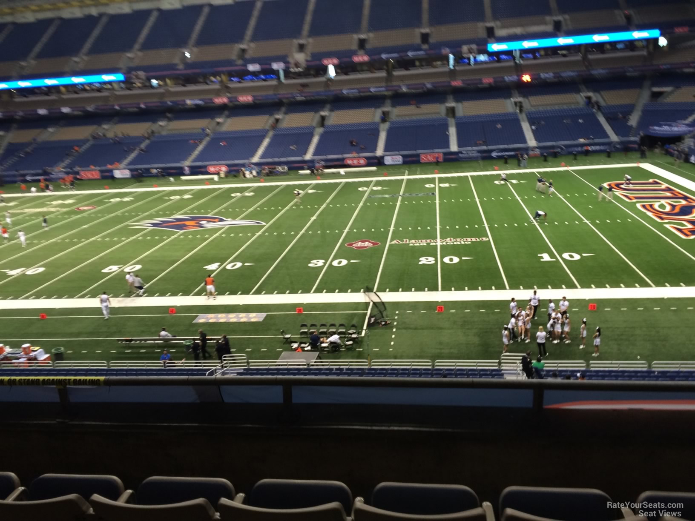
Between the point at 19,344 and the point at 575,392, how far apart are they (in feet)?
64.8

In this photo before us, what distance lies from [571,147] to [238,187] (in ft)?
96.9

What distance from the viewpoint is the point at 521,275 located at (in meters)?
20.9

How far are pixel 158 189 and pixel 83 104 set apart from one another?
28339mm

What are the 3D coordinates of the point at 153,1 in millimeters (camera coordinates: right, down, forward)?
(-25830, -34526, 70000)

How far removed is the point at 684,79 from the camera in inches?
2050

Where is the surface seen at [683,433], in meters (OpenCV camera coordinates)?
(2.05, 1.06, 3.20)

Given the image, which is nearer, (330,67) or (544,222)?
(544,222)

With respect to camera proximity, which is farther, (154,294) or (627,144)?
(627,144)

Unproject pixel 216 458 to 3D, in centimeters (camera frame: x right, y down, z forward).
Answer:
(-91, 138, 365)

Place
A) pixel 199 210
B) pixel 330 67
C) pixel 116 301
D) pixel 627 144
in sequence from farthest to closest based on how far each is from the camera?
pixel 330 67 → pixel 627 144 → pixel 199 210 → pixel 116 301

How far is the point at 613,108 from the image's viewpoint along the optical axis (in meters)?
51.2

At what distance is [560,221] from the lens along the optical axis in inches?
1084

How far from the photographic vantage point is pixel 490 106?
55.4 meters

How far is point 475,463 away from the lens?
3.41 metres

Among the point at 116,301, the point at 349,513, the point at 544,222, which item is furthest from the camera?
the point at 544,222

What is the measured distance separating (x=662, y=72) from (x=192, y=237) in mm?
50055

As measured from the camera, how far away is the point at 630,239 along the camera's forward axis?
24000 millimetres

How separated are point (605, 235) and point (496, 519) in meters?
24.4

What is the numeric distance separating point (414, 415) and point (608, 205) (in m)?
30.2

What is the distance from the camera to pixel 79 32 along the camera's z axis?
69062 mm

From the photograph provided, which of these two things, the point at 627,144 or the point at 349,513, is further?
the point at 627,144

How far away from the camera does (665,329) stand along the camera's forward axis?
52.5 feet
